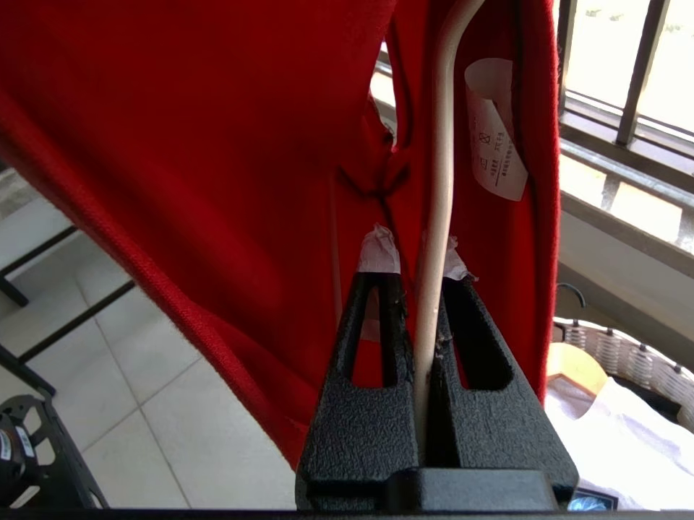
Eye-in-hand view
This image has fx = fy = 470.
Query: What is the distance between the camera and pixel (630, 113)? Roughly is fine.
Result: Roughly 69 cm
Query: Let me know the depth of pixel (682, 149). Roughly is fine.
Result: Roughly 69 cm
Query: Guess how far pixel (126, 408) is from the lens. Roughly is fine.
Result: Roughly 110 cm
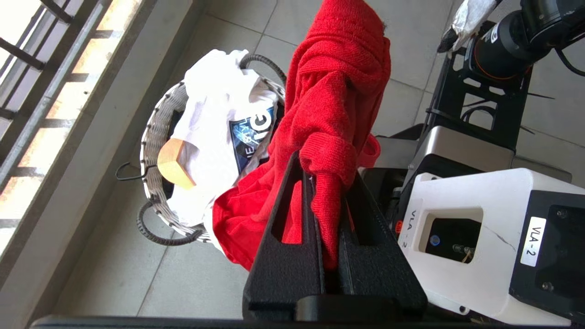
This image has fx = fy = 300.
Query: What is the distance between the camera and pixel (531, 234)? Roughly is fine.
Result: Roughly 24 cm
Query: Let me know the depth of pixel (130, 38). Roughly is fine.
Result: Roughly 78 cm
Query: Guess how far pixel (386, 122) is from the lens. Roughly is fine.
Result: Roughly 100 cm
